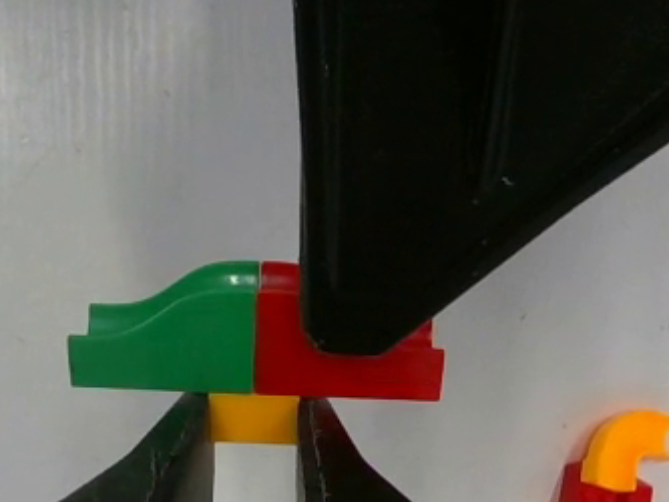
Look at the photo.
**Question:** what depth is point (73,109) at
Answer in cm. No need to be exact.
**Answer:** 25 centimetres.

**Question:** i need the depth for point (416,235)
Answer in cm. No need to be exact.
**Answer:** 11 centimetres.

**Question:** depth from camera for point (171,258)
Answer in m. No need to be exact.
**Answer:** 0.26 metres.

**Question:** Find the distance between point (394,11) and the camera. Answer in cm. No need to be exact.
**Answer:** 9 centimetres.

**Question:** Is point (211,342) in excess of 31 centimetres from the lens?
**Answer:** No.

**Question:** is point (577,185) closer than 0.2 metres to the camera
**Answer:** Yes.

